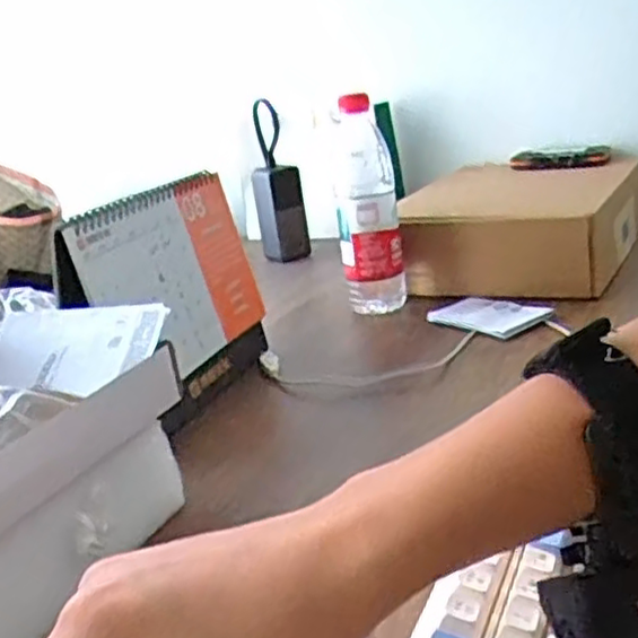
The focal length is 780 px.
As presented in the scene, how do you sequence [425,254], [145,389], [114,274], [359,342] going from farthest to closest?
[425,254] → [359,342] → [114,274] → [145,389]

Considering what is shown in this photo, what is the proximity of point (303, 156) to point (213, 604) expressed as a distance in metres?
1.153

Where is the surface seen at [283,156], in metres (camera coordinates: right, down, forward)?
(-0.059, -0.279, 1.346)

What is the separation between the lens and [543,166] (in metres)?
1.108

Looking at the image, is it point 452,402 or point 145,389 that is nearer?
point 145,389

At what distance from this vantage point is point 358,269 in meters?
0.842

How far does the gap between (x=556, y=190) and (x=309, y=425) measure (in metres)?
0.676

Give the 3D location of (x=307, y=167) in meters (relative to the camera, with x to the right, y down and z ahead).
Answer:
(-0.019, -0.259, 1.338)

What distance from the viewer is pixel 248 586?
0.756ft

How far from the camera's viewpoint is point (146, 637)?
225 millimetres

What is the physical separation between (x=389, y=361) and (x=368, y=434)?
15.7cm

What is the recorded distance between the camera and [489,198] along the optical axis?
114.5 centimetres

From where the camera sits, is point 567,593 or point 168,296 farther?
point 168,296

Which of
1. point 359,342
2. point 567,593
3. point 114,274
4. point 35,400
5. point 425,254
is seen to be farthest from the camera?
point 425,254

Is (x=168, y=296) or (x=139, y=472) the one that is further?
(x=168, y=296)

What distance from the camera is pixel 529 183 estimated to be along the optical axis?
44.50 inches

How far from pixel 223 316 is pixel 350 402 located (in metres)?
0.145

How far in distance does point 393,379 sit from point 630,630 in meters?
0.413

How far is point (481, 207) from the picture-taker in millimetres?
1143

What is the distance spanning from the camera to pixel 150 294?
2.047 feet

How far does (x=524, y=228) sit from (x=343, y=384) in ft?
0.946

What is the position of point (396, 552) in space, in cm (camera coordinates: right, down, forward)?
(2.3, 7.0, 23.4)

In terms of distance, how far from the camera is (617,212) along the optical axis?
3.085 feet
